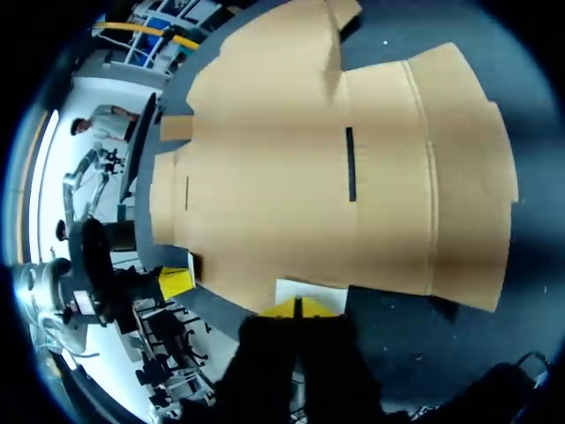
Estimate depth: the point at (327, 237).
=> Roughly 0.102 metres
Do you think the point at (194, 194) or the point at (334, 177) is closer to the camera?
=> The point at (334, 177)
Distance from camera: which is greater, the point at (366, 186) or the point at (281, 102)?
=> The point at (281, 102)
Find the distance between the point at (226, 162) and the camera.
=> Roughly 0.153 metres
